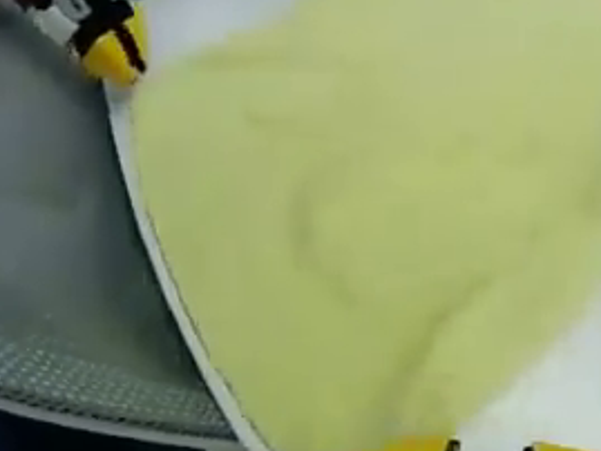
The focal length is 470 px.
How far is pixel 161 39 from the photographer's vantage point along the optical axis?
461mm

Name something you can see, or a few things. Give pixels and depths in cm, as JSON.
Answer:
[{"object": "yellow garment", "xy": [389, 181], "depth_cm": 21.5}]

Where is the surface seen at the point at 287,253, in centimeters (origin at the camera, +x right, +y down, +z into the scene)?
(-0.6, 1.2, 20.9)

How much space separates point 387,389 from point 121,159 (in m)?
0.26

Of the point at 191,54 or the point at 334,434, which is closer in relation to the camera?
the point at 334,434

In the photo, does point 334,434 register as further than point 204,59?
No

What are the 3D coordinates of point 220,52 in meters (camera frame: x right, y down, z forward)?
(-0.076, -0.140, 0.378)

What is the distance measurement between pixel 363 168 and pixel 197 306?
0.10m

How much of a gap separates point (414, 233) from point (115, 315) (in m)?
0.14

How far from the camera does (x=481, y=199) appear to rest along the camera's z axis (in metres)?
0.19

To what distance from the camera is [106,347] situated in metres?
0.18

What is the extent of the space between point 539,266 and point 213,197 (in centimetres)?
16.8

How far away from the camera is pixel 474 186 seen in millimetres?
196

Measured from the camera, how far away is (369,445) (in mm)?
143

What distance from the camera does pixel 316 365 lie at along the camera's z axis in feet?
0.56

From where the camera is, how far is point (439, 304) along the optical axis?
0.547ft

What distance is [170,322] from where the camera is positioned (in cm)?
22.4

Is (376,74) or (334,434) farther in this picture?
(376,74)
